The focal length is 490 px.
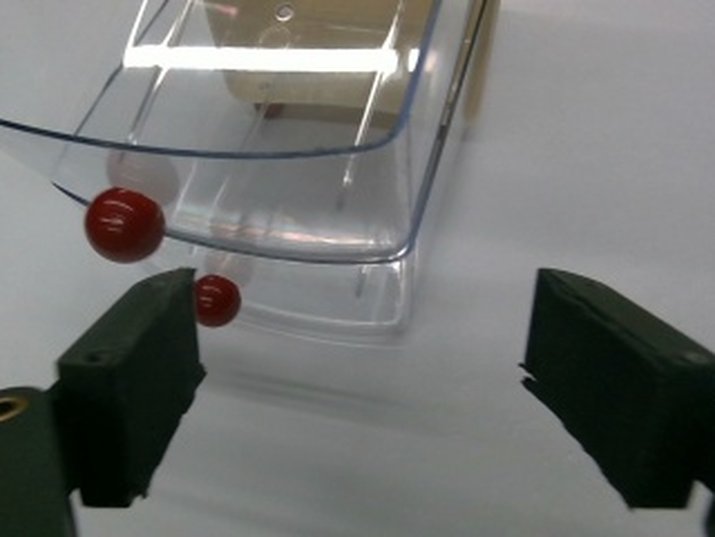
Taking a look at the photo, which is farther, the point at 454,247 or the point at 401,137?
the point at 401,137

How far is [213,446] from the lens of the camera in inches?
6.21

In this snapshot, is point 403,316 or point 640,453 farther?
point 403,316

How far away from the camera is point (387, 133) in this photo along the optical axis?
250 millimetres

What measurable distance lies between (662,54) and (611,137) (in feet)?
0.27

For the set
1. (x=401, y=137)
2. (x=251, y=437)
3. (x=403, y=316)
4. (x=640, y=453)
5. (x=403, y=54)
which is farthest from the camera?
(x=403, y=54)

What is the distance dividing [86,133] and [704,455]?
302mm

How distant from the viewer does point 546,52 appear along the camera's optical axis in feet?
0.95

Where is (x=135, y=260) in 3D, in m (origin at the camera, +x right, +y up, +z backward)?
(-0.052, 0.002, -0.110)

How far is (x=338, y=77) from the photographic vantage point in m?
0.26

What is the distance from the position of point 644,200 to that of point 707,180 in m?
0.03

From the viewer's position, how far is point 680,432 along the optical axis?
2.69 inches

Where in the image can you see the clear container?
(298, 168)

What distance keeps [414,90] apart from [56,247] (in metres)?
0.19

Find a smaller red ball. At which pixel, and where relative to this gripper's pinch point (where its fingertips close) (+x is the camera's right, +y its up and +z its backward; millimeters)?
(217,298), offset (-45, -3, -38)

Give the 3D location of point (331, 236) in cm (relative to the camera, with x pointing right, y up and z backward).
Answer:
(-1.2, 1.4, -21.2)

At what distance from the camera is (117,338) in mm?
67

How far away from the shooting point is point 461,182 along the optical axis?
0.748ft

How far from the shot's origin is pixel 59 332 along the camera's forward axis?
0.19 meters
